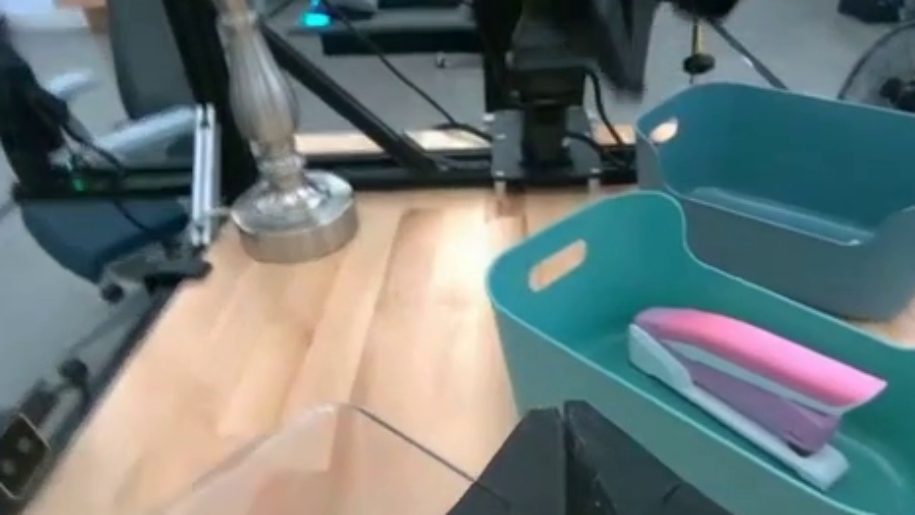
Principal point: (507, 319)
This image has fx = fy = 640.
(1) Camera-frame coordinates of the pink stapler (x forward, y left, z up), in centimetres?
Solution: (39.0, -16.9, -4.1)
